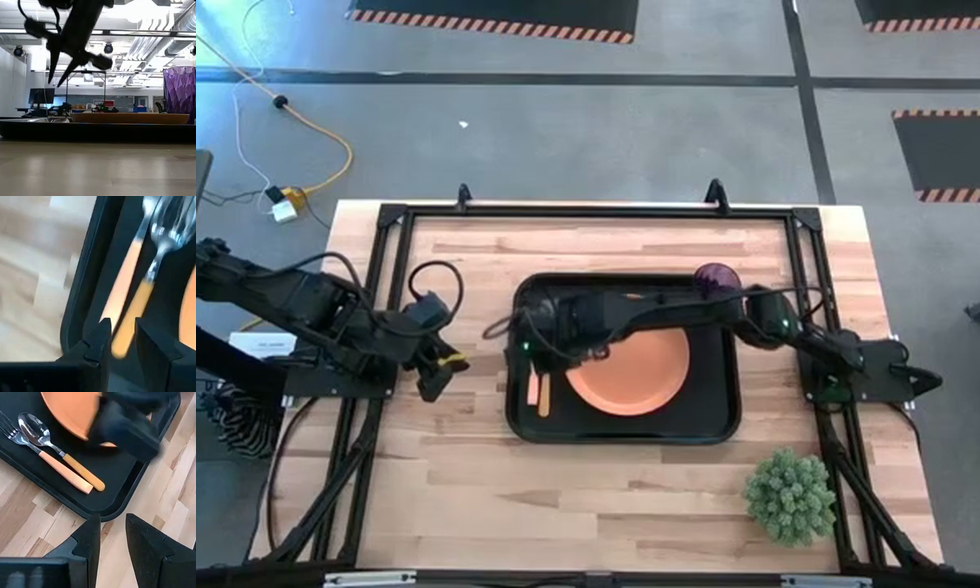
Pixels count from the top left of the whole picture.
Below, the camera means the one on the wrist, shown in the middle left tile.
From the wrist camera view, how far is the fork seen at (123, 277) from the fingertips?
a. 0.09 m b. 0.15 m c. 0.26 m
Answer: a. 0.09 m
